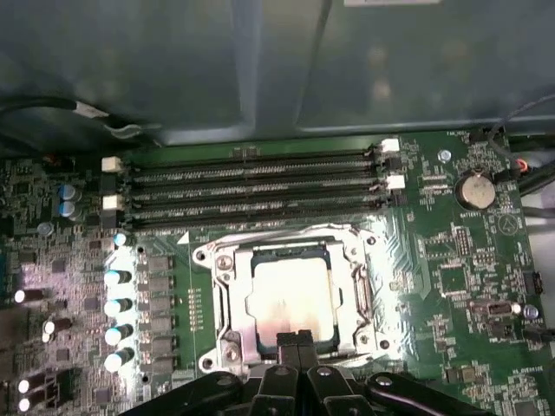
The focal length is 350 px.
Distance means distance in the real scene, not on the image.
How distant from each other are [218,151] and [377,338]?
135 mm

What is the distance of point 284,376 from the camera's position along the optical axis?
0.104m

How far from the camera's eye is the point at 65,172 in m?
0.189

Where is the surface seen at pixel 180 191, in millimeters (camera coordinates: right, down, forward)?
(-52, -11, 189)

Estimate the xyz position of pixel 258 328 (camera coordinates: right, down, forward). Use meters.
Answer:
(-0.009, 0.060, 0.176)

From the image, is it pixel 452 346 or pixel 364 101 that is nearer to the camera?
pixel 364 101

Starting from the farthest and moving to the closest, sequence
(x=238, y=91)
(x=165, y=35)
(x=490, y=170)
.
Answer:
(x=490, y=170), (x=238, y=91), (x=165, y=35)

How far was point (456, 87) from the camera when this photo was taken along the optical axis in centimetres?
16.1

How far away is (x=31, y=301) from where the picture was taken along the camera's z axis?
171 millimetres

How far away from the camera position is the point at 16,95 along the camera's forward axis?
0.436ft

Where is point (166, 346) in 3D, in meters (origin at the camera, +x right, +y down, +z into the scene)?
(-0.054, 0.067, 0.171)

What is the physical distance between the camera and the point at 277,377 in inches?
4.04

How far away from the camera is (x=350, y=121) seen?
0.620 ft

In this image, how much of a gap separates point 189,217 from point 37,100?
84mm

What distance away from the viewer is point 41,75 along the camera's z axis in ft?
0.414

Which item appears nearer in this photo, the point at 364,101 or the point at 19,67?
the point at 19,67

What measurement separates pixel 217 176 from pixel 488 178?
0.157m

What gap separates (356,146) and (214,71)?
0.323 feet

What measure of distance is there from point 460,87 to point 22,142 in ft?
0.674

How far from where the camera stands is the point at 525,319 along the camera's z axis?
0.194 m

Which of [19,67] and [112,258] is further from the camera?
[112,258]

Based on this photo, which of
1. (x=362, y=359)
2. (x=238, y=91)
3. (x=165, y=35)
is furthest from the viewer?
(x=362, y=359)

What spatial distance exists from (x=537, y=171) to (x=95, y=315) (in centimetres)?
27.6
